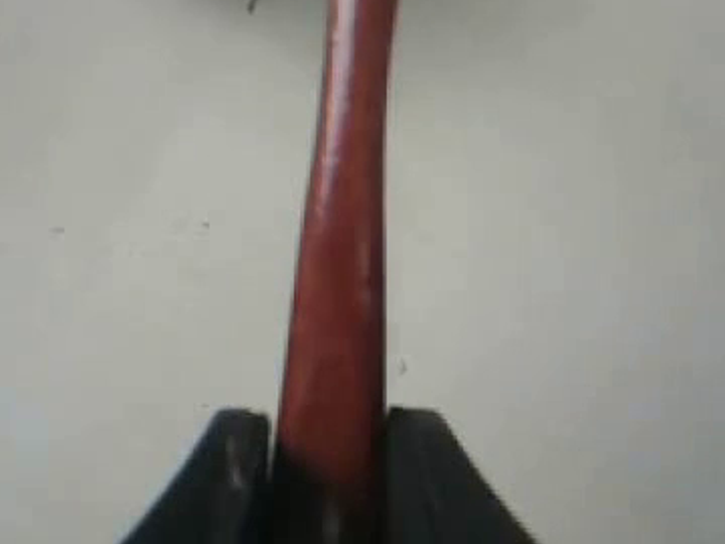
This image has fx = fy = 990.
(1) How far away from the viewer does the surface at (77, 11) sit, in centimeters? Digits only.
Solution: 24.0
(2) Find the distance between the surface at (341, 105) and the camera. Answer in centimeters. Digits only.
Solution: 10.8
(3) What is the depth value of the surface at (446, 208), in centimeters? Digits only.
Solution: 28.4
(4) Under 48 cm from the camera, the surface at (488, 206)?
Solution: Yes.
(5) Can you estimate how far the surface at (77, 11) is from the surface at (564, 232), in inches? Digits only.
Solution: 6.0
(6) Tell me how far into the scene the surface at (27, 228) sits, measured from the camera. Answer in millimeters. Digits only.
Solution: 252
